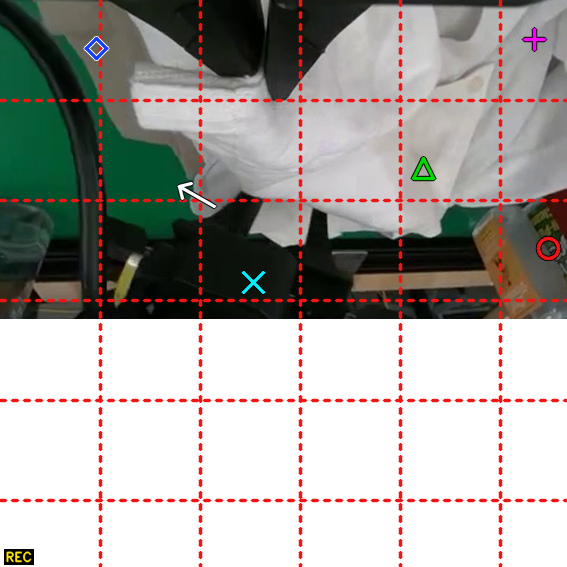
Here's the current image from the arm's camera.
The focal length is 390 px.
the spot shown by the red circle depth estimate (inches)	17.1
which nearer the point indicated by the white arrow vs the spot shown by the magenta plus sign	spot shown by the magenta plus sign
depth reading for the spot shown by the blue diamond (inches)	10.5
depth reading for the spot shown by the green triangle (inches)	9.3
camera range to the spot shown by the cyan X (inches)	5.8
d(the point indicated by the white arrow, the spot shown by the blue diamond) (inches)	6.7
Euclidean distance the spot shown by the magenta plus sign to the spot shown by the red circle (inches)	13.6
